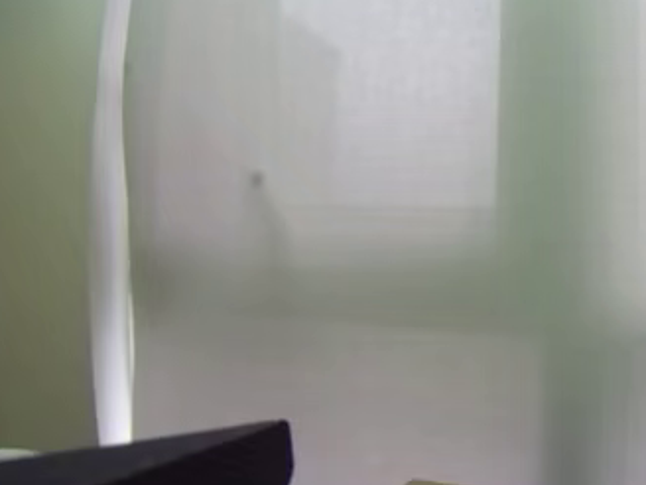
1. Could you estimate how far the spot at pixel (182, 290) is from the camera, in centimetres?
77.5 centimetres.
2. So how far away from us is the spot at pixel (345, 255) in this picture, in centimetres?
68.0 centimetres.
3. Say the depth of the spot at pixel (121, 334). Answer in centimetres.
83.3 centimetres.
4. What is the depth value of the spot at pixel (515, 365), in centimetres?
61.7 centimetres.
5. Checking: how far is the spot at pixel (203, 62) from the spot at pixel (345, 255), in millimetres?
279 millimetres.
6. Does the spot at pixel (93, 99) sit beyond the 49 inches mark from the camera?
No.
